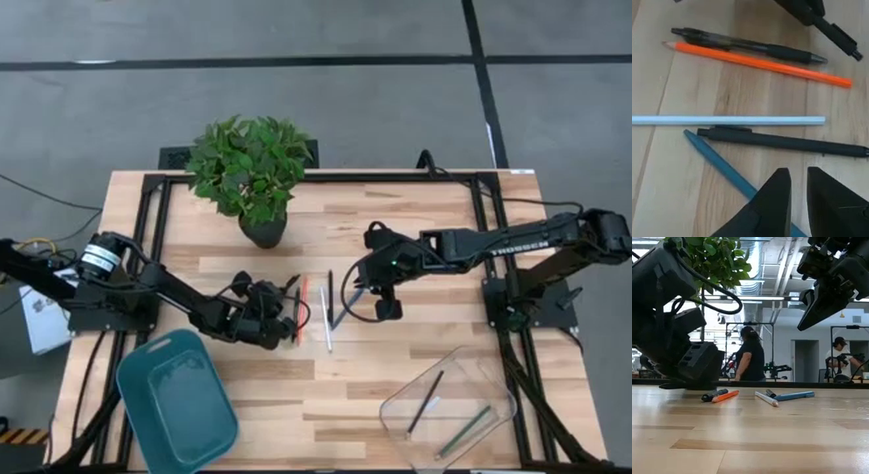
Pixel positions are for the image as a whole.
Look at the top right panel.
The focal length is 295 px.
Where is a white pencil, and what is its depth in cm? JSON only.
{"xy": [724, 121], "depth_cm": 24.1}
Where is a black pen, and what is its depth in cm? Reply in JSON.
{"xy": [747, 46], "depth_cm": 26.8}
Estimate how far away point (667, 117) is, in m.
0.237
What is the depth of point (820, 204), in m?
0.086
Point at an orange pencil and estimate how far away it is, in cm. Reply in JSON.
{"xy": [769, 63], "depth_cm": 26.3}
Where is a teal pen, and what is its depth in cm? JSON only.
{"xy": [728, 172], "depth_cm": 22.5}
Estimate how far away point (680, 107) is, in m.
0.246
